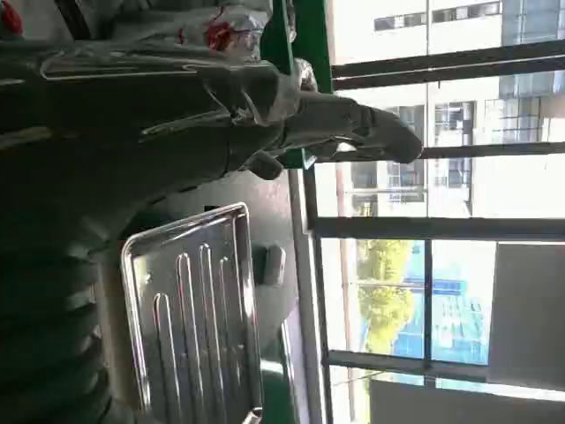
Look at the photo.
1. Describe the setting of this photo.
It is an indoor space beside large windows that look out onto buildings and a tree.
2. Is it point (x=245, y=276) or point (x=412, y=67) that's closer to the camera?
Point (x=245, y=276).
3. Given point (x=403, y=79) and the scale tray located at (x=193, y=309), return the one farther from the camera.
Point (x=403, y=79).
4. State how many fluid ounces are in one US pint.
16 US fluid ounces
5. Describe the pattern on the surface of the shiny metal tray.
Long, parallel raised ridges
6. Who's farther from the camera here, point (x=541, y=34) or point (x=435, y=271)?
Point (x=435, y=271).
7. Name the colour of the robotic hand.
The robotic hand is black or very dark grey.
